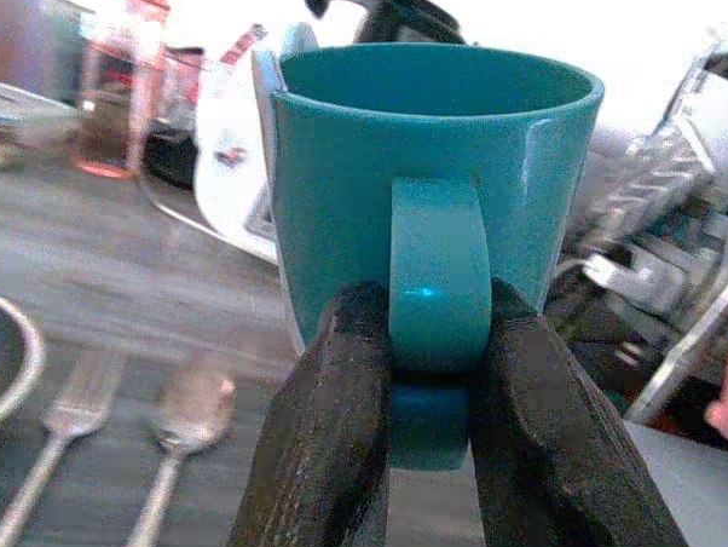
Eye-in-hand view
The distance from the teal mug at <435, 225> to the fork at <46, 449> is 0.23 metres.
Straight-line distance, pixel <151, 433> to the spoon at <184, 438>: 0.02 metres.
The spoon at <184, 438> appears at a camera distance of 0.25 metres.
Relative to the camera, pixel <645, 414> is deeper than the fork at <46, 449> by 0.28 metres.
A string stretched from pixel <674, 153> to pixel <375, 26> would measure 0.41 metres.
